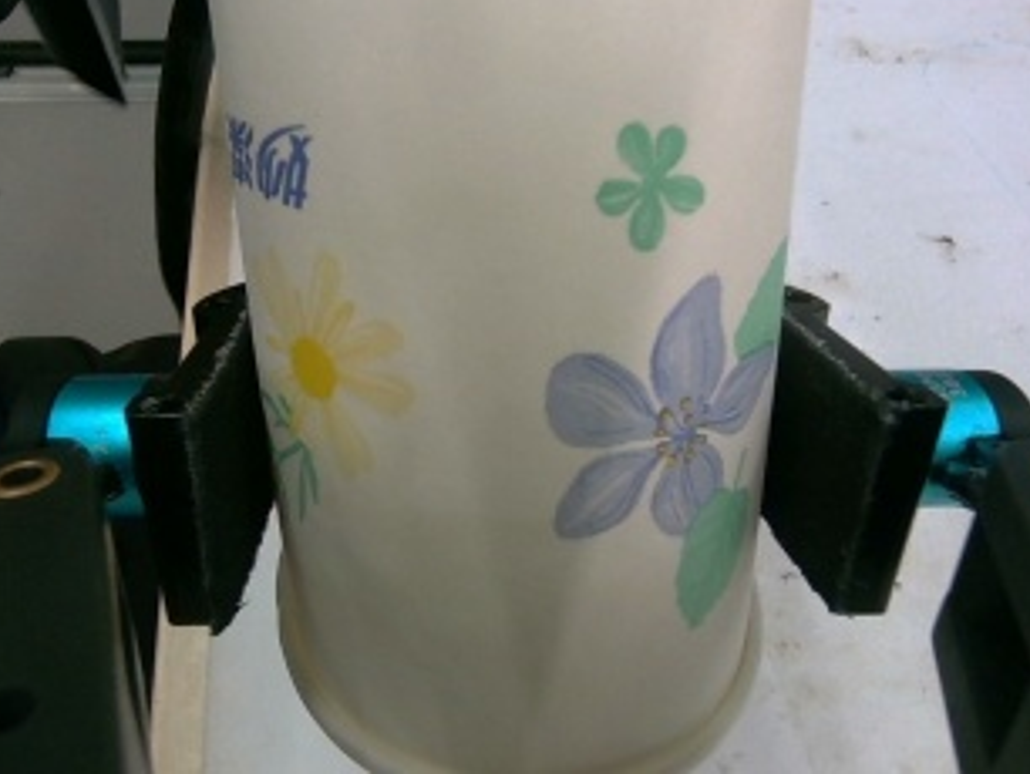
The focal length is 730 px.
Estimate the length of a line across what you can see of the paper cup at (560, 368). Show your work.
True size ≈ 5.6 cm
Edge pixels: (260, 368), (772, 368)
Size in pixels = 772 - 260 = 512 px
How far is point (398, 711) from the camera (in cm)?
8.4
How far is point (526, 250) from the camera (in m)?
0.064
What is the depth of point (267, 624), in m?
0.187
